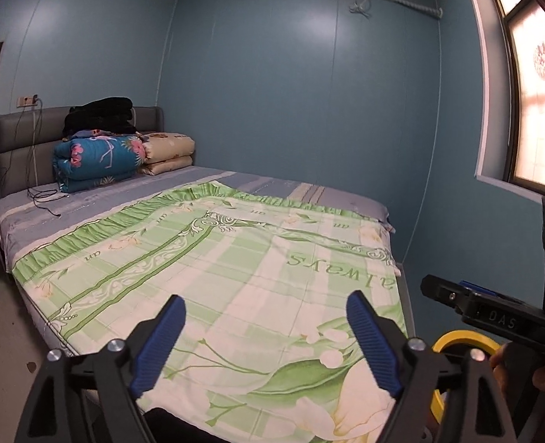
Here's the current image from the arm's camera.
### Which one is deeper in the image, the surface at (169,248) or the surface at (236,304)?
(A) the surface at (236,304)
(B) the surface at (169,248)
(B)

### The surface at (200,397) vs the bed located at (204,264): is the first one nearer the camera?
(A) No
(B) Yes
(B)

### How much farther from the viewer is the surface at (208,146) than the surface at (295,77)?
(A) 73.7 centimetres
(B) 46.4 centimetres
(B)

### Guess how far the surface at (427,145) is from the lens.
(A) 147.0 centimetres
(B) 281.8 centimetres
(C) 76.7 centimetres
(A)

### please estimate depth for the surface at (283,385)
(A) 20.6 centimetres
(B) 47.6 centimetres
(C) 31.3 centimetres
(C)

